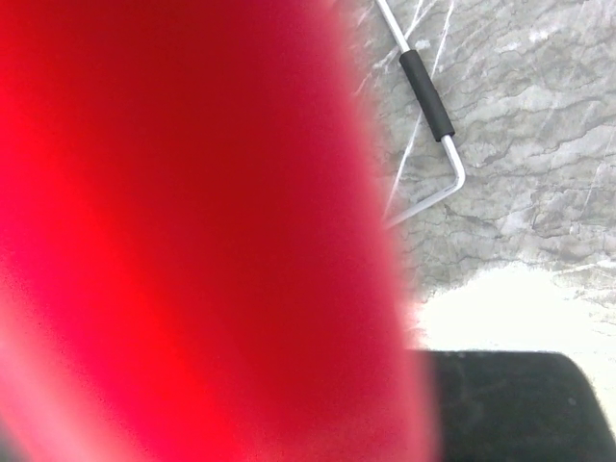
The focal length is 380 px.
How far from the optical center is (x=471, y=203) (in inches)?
7.62

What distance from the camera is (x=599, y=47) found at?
5.88 inches

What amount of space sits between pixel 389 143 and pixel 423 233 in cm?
5.7

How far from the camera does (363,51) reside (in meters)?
0.233

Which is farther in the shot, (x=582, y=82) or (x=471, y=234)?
(x=471, y=234)

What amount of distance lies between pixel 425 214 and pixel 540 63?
8.9 centimetres

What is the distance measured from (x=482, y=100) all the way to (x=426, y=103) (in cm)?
2.8

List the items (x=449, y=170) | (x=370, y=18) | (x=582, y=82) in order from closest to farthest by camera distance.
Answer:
(x=582, y=82)
(x=449, y=170)
(x=370, y=18)

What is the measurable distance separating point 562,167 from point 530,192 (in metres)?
0.016

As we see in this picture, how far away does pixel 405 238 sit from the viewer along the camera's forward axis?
225 mm

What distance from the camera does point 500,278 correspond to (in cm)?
18.6

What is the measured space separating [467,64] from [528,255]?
0.098 meters

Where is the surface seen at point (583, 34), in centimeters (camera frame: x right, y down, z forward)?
(10.9, -7.9, 15.2)

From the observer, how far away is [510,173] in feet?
0.584

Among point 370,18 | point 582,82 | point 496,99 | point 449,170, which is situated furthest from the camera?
point 370,18

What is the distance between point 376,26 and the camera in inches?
8.80

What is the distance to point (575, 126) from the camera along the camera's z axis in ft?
0.517

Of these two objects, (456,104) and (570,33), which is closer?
(570,33)

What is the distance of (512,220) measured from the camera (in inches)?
7.08

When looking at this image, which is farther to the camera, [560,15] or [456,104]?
[456,104]

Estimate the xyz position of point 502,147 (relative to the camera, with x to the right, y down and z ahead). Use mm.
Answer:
(89, -39, 179)

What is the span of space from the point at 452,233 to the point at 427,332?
0.061 m

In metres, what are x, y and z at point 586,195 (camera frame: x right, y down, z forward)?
(0.114, -0.014, 0.157)
